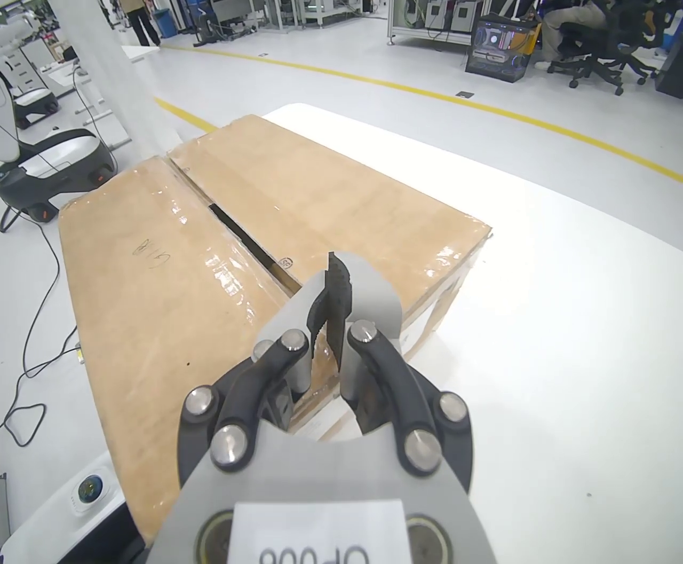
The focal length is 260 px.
### What distance separates the surface at x=169, y=214 from the camera (metres)?
0.22 meters

### Which of the surface at x=473, y=108 and the surface at x=280, y=91 is at the greater distance from the camera?
The surface at x=280, y=91

### Under 1.8 meters from the camera, the surface at x=436, y=16? (yes/no)
No

### Depth estimate for the surface at x=513, y=136, please. (Unit: metres)
1.57 meters

### what is distance of the surface at x=212, y=109 to the camera
(Unit: metres)
2.32 meters

### Compute the depth of the surface at x=426, y=60 in camera coordinates. (Unit: metres)
2.50 meters

### What's the as-the-crow-flies distance from the surface at x=280, y=91 to the surface at x=169, y=214 (metres)?
2.79 meters

